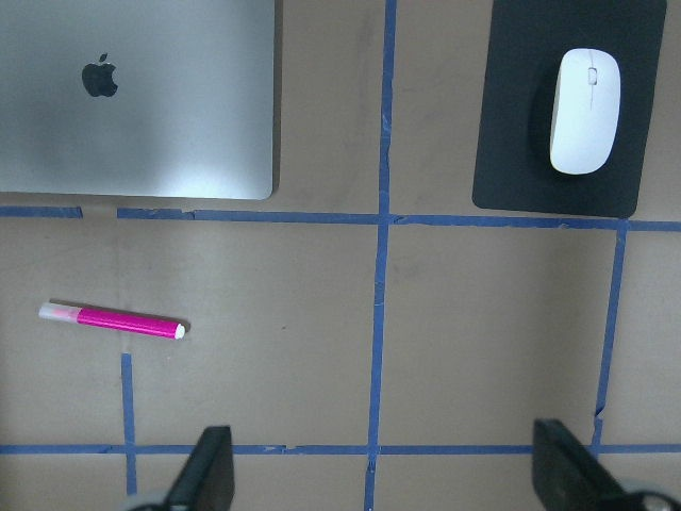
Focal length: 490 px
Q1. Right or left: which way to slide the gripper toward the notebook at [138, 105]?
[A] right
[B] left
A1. [B]

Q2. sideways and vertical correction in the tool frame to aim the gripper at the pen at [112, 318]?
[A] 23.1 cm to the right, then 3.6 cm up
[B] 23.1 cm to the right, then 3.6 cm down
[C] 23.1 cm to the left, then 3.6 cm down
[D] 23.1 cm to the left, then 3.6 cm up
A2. [C]

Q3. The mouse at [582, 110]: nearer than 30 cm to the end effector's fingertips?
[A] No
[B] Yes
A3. [A]

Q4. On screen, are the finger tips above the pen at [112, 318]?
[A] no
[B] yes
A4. [A]

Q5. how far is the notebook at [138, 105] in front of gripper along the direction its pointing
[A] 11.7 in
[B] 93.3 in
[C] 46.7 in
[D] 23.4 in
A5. [A]

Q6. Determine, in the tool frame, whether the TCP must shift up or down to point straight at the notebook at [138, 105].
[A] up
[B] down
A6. [A]

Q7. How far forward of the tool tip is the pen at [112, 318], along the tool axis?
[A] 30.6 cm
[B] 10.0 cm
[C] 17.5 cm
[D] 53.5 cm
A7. [A]

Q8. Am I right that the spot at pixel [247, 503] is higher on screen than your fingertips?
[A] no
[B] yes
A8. [A]

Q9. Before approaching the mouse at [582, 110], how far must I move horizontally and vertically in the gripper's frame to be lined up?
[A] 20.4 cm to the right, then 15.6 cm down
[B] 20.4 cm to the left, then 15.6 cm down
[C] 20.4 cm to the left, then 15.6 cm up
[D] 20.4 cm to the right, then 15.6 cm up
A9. [D]

